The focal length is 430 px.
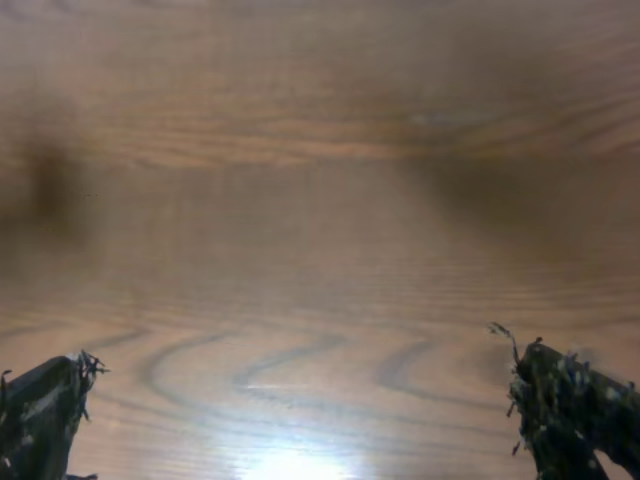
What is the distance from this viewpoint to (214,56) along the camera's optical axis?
501 millimetres

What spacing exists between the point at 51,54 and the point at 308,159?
37.7 cm

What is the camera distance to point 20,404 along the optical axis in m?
0.070

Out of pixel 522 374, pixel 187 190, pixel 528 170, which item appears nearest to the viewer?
pixel 522 374

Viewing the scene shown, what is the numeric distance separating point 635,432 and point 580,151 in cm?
43.0

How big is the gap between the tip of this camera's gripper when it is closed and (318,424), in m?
0.328

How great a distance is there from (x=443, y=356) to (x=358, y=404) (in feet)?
0.289

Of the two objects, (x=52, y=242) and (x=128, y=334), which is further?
(x=52, y=242)

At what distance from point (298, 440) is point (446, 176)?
11.32 inches

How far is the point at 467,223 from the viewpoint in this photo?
0.425 meters

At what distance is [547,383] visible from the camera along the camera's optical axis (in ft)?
0.278

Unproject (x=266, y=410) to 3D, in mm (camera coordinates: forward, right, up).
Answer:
(402, -51, -159)

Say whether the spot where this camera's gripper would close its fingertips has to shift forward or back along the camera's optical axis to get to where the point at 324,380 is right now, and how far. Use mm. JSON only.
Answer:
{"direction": "forward", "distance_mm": 308}

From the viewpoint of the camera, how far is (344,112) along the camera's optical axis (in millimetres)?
466

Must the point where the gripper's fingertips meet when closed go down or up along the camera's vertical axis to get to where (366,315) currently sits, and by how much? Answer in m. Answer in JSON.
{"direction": "down", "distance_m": 0.036}

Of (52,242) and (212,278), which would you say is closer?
(212,278)

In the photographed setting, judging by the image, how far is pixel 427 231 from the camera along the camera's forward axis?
0.427 m

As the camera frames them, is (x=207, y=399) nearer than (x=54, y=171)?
Yes

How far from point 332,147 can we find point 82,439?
390 mm

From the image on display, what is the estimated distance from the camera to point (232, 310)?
427mm

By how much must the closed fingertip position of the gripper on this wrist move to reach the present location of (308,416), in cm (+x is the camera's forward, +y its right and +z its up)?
(30.2, -0.3, -12.7)

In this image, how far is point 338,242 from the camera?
43.3 centimetres

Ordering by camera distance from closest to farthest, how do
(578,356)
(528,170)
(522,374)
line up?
(522,374)
(578,356)
(528,170)

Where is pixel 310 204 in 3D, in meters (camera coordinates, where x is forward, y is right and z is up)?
(0.445, -0.011, 0.036)

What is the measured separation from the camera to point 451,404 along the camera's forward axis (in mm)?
388

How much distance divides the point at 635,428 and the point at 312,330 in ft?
1.166

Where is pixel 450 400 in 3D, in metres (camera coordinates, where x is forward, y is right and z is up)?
(0.389, 0.113, -0.141)
